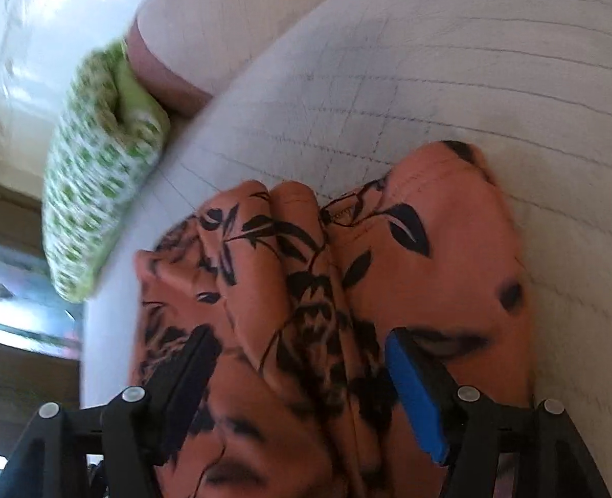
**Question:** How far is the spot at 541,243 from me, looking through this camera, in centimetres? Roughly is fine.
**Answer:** I'd estimate 11cm.

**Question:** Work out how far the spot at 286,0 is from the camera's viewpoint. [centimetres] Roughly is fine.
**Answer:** Around 32cm.

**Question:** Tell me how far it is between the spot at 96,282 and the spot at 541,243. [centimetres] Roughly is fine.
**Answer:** About 79cm apart.

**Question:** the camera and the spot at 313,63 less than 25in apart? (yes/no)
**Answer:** yes

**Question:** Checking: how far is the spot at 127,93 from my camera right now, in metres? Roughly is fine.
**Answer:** The camera is 0.44m from the spot at 127,93.

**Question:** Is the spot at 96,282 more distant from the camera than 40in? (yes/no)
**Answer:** no

